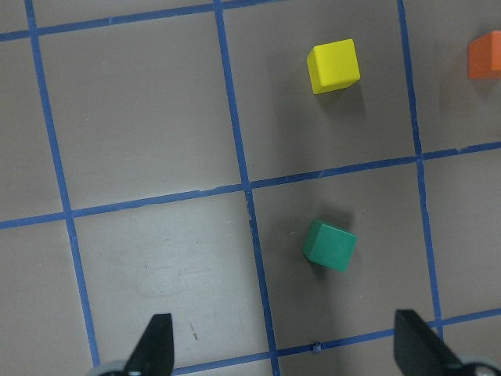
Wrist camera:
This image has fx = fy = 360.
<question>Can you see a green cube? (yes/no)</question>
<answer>Yes</answer>
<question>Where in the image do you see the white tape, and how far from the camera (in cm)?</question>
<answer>I'd need a view that shows the white tape, and this one doesn't.</answer>
